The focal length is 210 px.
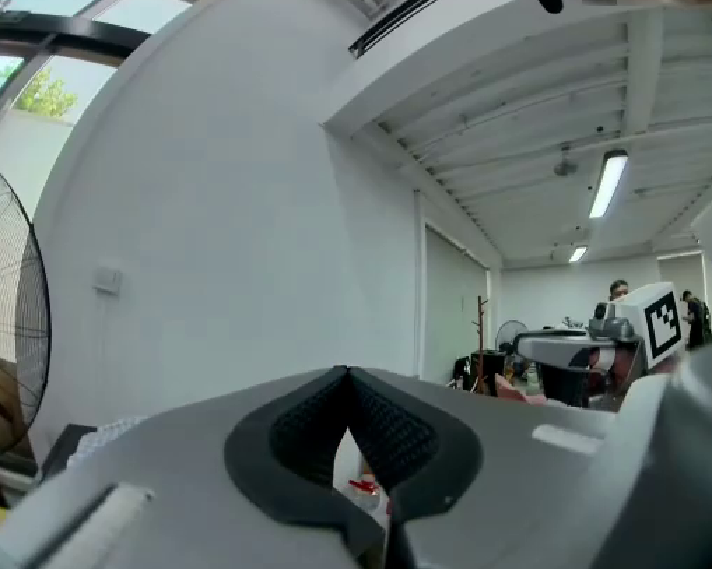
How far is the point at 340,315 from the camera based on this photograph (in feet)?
3.815

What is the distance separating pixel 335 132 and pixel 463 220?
1.989 meters

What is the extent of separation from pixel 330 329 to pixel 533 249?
440.4 centimetres

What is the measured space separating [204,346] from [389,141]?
5.822ft

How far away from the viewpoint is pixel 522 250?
3.623 metres

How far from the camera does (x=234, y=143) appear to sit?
2.472 ft

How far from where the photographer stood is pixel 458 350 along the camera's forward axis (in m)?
2.907

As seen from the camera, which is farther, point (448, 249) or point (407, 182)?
point (448, 249)

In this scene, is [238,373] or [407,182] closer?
[238,373]

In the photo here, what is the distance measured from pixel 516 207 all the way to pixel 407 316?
82.68 inches

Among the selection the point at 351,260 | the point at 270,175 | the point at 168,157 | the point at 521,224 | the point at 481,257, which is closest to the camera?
the point at 168,157

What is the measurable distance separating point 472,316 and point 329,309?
10.288ft

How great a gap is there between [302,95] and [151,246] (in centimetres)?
120.9

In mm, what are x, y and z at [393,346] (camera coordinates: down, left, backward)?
(441, -270, -1486)

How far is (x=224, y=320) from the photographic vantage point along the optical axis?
0.748m

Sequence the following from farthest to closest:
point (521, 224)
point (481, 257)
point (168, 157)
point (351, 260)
1. point (481, 257)
2. point (521, 224)
3. point (351, 260)
4. point (168, 157)

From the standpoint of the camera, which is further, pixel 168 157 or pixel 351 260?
pixel 351 260

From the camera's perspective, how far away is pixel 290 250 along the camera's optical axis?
96.0cm

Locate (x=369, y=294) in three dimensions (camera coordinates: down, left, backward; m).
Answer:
(0.062, -0.089, -1.338)

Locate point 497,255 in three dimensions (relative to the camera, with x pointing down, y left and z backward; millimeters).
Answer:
(-589, -3038, -4085)

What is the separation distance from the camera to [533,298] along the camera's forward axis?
382.5 cm

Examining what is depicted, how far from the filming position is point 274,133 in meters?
0.892

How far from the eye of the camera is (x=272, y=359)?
875 mm
